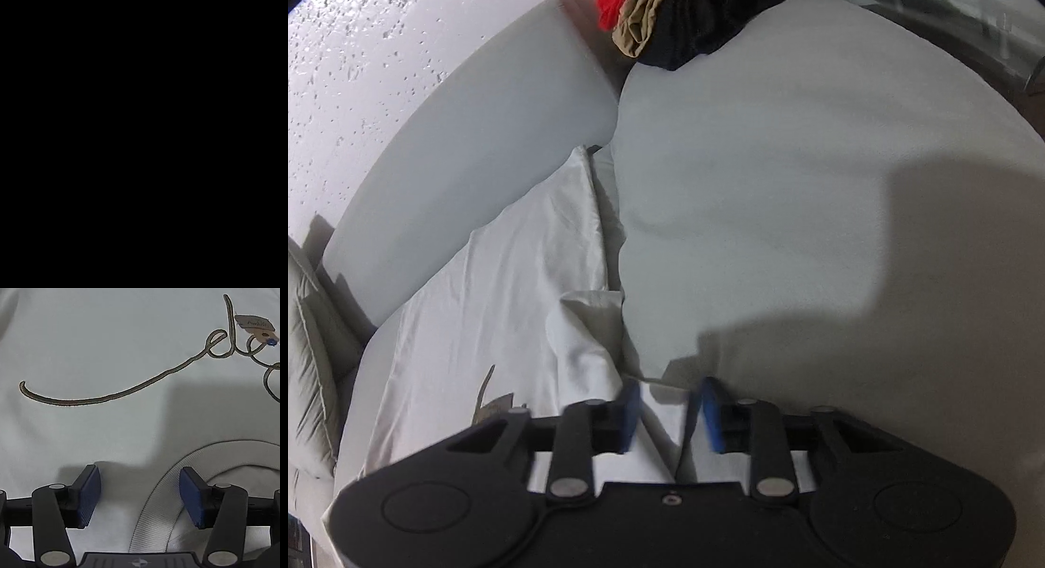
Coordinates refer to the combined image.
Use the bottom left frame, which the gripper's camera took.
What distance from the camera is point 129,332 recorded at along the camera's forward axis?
242 millimetres

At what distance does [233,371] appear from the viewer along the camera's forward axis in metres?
0.233

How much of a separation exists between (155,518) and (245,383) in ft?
0.456

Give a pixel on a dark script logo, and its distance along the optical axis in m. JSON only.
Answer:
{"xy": [177, 366], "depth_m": 0.227}

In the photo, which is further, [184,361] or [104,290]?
[104,290]

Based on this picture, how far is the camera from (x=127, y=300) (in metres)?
0.268

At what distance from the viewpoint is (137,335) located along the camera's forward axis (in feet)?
0.793

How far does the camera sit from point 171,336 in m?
0.248

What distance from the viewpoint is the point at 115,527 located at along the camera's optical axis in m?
0.153

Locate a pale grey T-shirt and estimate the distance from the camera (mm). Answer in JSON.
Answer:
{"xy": [100, 308], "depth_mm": 255}

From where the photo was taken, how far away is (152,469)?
17.3 centimetres

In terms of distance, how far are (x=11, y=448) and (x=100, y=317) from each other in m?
0.149

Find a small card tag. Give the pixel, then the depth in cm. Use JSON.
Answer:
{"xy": [256, 325], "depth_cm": 28.2}

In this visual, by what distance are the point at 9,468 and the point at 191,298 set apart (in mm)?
250

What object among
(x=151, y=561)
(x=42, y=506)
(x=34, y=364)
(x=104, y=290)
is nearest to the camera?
(x=151, y=561)

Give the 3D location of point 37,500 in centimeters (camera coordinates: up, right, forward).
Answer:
(-2.6, -3.6, 9.4)

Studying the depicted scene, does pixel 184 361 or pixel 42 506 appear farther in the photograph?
pixel 184 361

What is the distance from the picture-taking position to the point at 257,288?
33.9cm

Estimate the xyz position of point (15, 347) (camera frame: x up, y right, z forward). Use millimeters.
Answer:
(64, -102, 212)

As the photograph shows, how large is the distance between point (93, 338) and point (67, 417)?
8.4 centimetres
